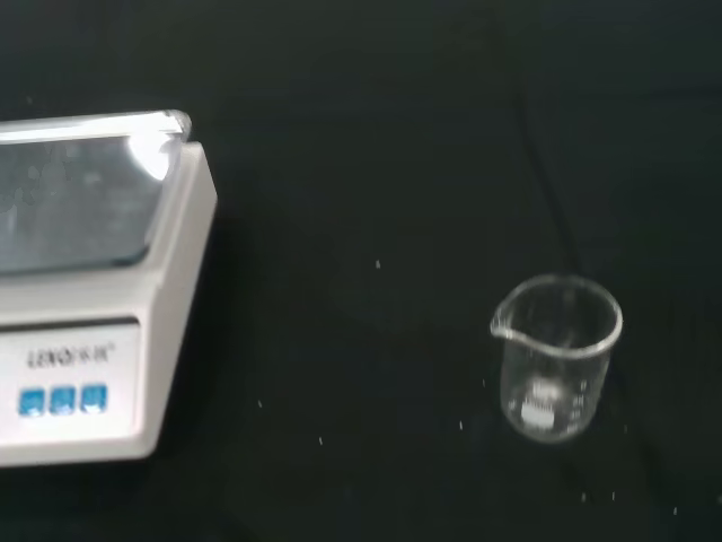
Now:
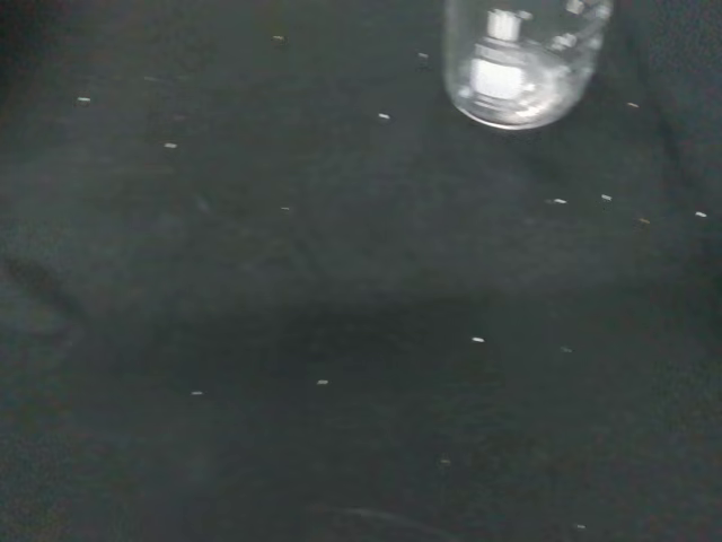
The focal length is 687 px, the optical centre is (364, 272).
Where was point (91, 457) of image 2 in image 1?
out of view
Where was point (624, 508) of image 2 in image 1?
out of view
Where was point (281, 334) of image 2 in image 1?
out of view
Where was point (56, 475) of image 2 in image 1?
out of view
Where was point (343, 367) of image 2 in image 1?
out of view
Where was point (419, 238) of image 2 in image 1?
[496, 525]
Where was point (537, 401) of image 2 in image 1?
out of view
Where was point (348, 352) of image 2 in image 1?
out of view
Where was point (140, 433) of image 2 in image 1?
out of view
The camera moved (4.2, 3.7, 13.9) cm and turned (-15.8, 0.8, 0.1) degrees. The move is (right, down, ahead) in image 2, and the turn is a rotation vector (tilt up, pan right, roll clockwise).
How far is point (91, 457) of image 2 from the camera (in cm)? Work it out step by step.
In image 1: out of view, so can't triangulate
Estimated depth ~ 19.0 cm
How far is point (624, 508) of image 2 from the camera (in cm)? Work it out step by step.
In image 1: out of view, so can't triangulate
Estimated depth ~ 17.5 cm
